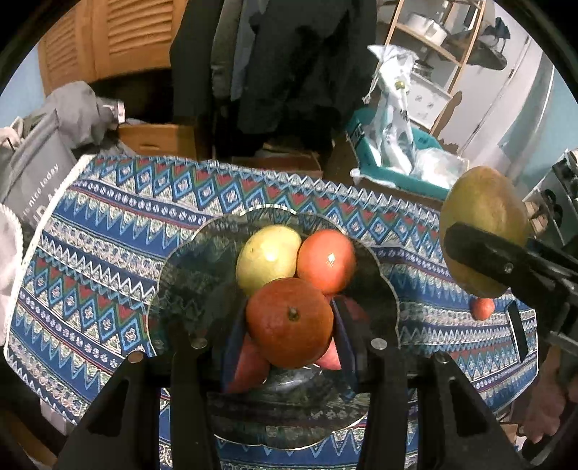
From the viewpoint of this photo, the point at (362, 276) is 23.1 cm away.
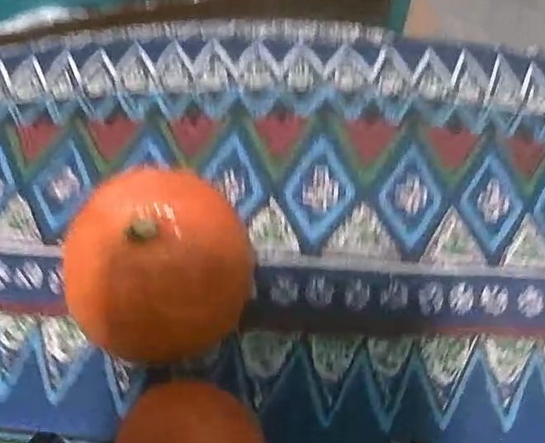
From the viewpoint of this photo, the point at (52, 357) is 17.4 cm away.
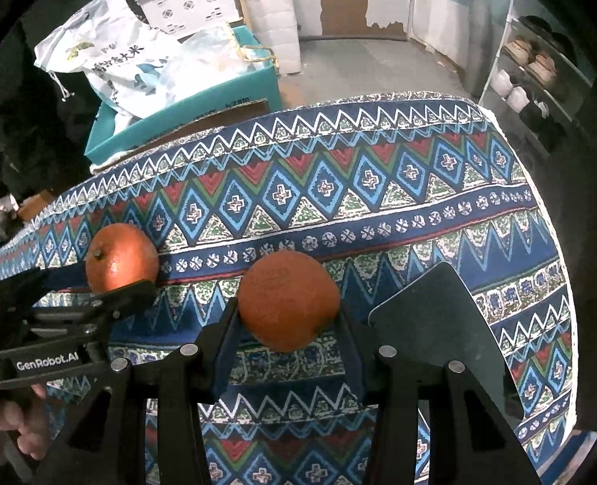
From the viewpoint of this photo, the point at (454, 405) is 4.6 cm away.
